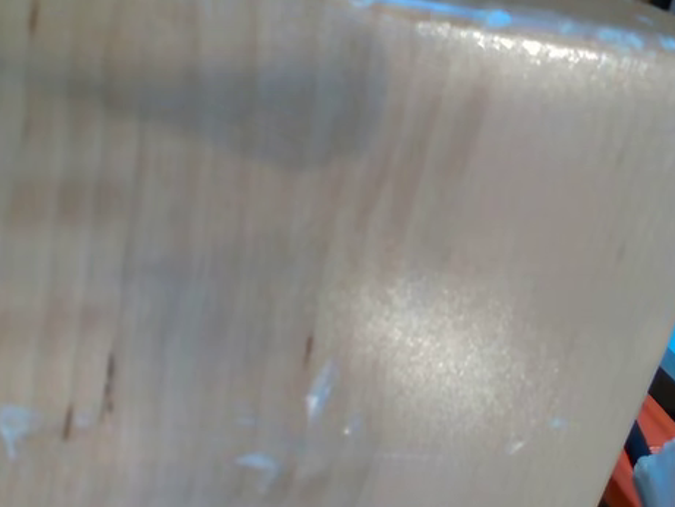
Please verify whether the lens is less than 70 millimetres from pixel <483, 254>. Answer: nope
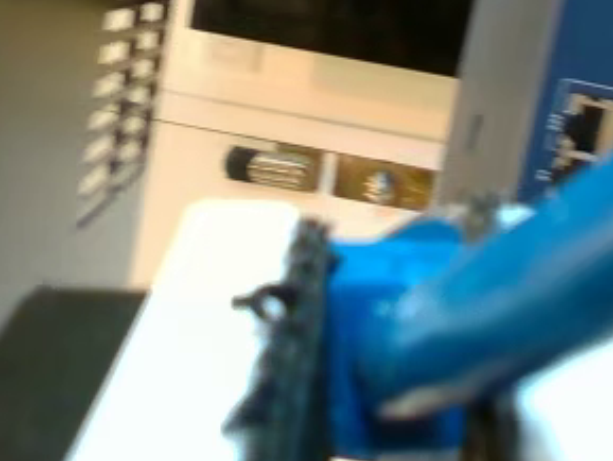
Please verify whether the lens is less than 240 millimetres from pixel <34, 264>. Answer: nope
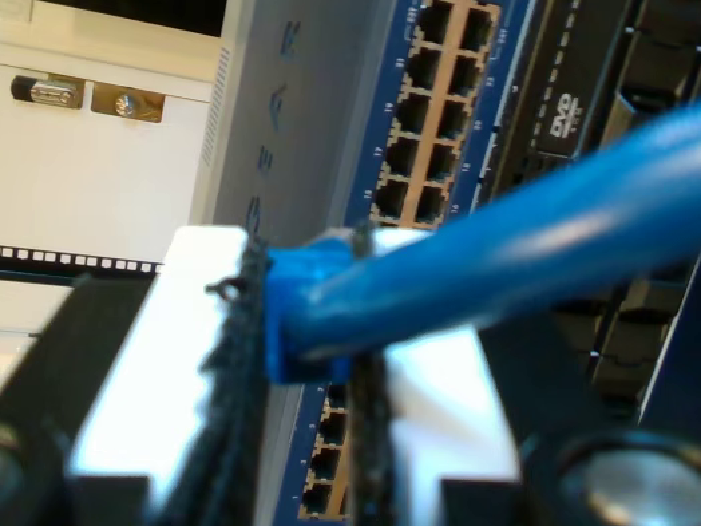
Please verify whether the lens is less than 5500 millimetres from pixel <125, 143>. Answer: yep
